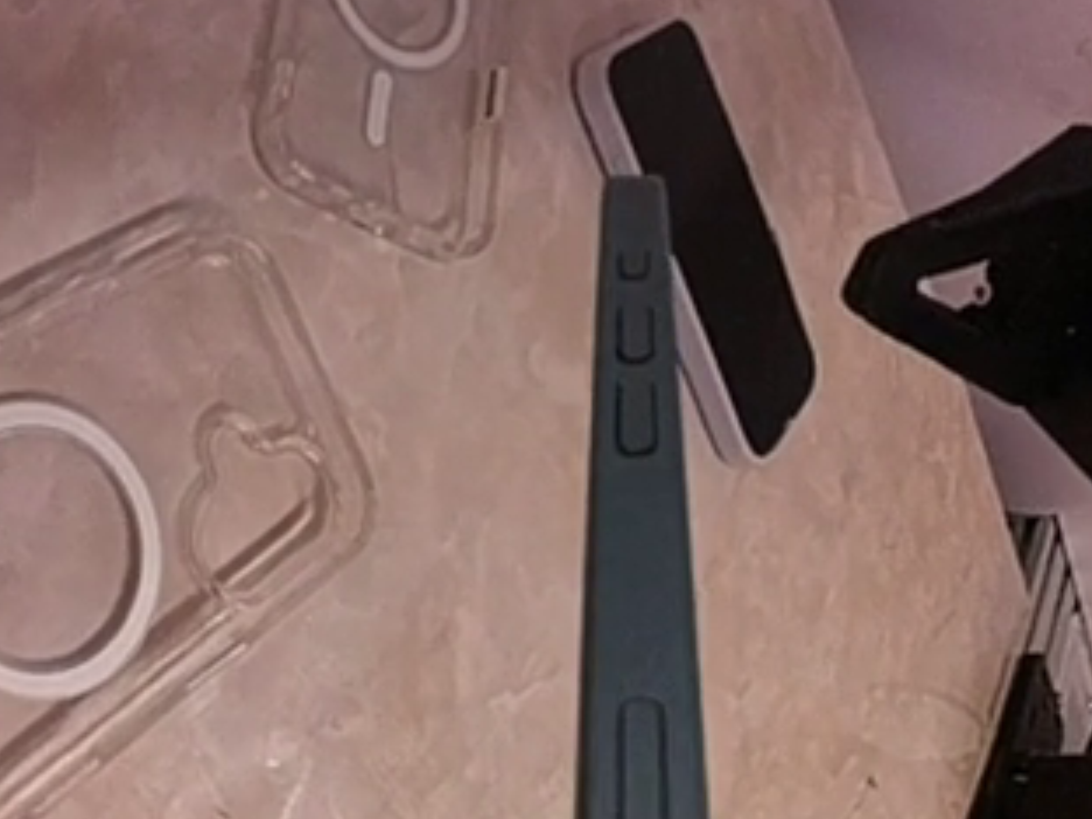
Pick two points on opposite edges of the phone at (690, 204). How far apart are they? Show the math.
Real size ≈ 15.1 cm
Endpoints: (624, 36), (782, 436)
Size in the image = √((782 - 624)² + (436 - 36)²) = 430 px
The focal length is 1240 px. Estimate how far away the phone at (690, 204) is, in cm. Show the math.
Distance from the camera = focal length · real size / size in the image = 1240 · 15.1 / 430 = 43.5 cm
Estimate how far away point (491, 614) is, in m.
0.311
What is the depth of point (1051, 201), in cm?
25.7
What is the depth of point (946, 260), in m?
0.251
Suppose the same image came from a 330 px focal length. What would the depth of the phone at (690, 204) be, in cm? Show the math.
Distance from the camera = focal length · real size / size in the image = 330 · 15.1 / 430 = 11.6 cm
